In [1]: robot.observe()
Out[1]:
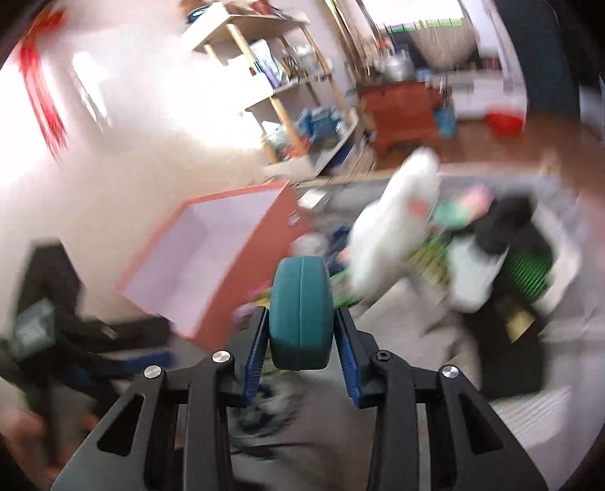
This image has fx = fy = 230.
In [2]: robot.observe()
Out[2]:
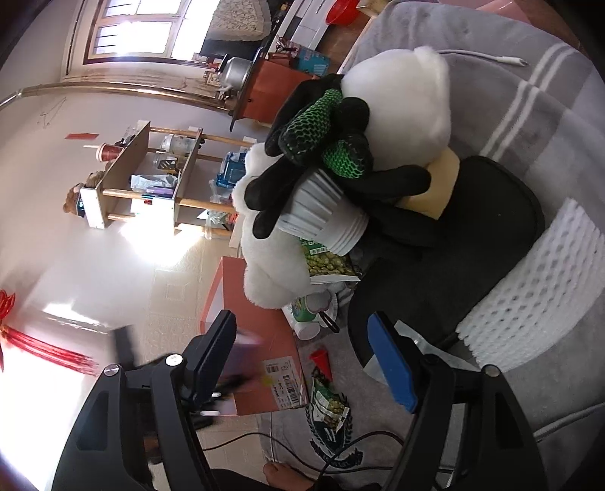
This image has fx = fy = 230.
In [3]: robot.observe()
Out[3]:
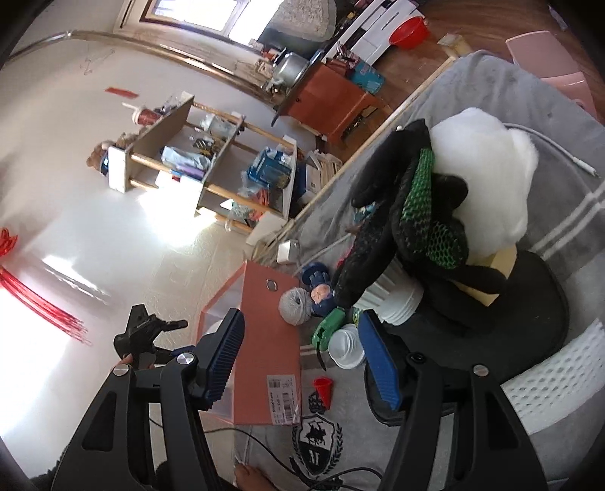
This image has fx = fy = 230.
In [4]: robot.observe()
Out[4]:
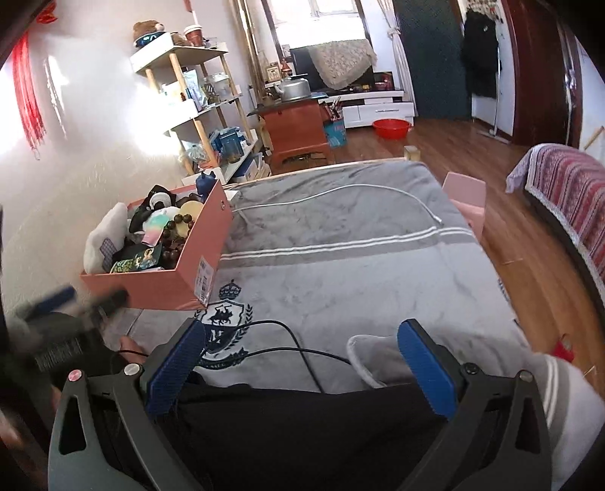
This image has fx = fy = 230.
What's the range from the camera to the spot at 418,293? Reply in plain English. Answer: The depth is 32.8cm.
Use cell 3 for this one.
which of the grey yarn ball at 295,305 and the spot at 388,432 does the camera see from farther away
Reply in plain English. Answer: Probably the grey yarn ball at 295,305.
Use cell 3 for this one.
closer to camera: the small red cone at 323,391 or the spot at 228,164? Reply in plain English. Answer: It's the small red cone at 323,391.
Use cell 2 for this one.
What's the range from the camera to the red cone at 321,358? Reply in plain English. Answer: It's about 30.2cm away.
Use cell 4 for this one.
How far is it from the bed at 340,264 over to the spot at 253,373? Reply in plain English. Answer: That's roughly 23.9cm.
